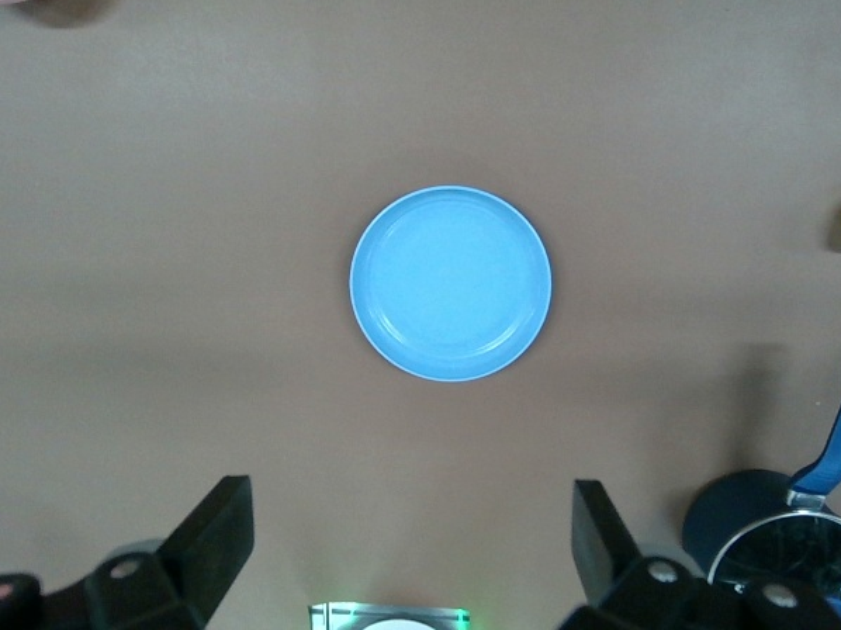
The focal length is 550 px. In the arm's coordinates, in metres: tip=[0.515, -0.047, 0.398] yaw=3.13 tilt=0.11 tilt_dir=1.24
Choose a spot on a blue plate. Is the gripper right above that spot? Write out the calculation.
Blue plate: pixel (452, 265)
Going straight down, the gripper lands at: (452, 267)
Offset right in the image: about -0.001 m
Offset up in the image: about 0.002 m
Image right, in the arm's axes = (cos(yaw), sin(yaw)) = (cos(3.13), sin(3.13)) = (-1.000, 0.012)
Image up, in the arm's axes = (-sin(yaw), cos(yaw)) = (-0.012, -1.000)
Move = offset right * image right + offset up * image up = -0.001 * (-1.000, 0.012) + 0.002 * (-0.012, -1.000) = (0.001, -0.002) m
New position = tip + move = (0.515, -0.047) + (0.001, -0.002) = (0.516, -0.049) m
Distance to move = sqrt(0.001^2 + (-0.002)^2) = 0.002 m
Lined up (within 0.02 m)? 0.002 < 0.02, so yes
